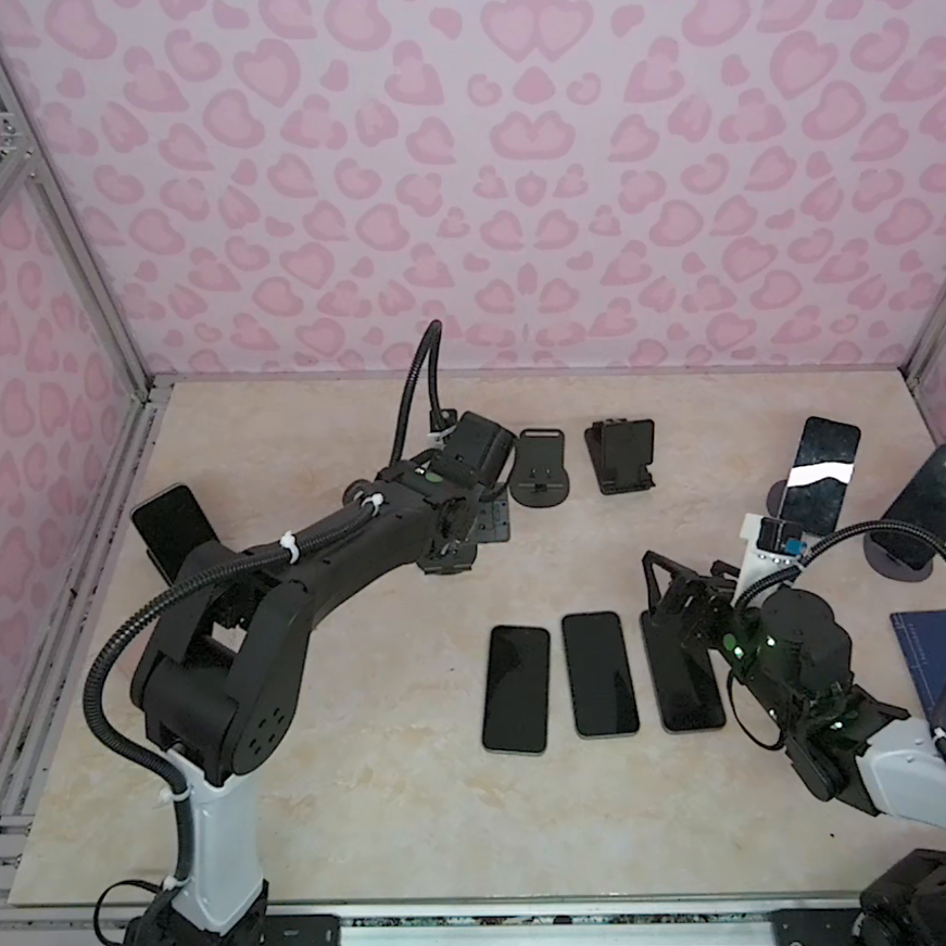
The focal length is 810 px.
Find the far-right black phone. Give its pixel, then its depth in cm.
(941, 495), 94.2 cm
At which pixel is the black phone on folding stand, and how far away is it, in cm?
(682, 668), 102.2 cm
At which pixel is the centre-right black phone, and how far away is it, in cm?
(601, 668), 92.9 cm
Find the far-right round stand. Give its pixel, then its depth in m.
(886, 563), 1.026 m
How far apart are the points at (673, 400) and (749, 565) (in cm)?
48.1
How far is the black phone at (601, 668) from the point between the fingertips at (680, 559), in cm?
16.7
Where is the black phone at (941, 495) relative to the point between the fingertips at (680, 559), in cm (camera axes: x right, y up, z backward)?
32.1, 6.3, -8.0
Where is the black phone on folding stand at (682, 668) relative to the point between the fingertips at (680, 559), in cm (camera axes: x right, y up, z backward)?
4.1, -15.9, -16.0
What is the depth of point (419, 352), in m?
0.746
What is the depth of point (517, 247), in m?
1.099
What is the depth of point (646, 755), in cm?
87.2
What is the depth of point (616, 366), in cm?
125.7
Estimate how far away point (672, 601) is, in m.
0.765
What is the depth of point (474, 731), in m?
0.887
